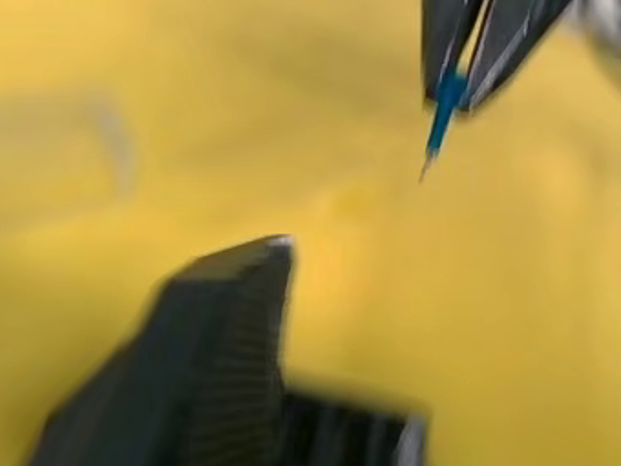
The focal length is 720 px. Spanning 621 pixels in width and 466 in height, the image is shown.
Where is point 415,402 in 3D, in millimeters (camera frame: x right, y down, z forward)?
(35, 56, 238)

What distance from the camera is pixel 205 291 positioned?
75mm

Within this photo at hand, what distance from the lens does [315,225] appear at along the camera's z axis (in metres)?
0.282

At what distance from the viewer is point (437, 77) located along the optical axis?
4.92 inches

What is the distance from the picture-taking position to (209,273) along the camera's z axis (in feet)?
0.262

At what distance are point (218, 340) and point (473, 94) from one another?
0.074 meters

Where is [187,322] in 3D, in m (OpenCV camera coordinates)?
(-0.011, 0.008, 0.071)

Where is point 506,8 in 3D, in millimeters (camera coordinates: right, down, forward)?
(36, -41, 126)

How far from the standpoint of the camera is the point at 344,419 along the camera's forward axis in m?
0.200

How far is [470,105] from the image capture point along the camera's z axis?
124 mm

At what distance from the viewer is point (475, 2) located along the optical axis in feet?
0.422

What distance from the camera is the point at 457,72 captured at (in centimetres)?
12.6

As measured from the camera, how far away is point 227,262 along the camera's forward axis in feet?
0.279
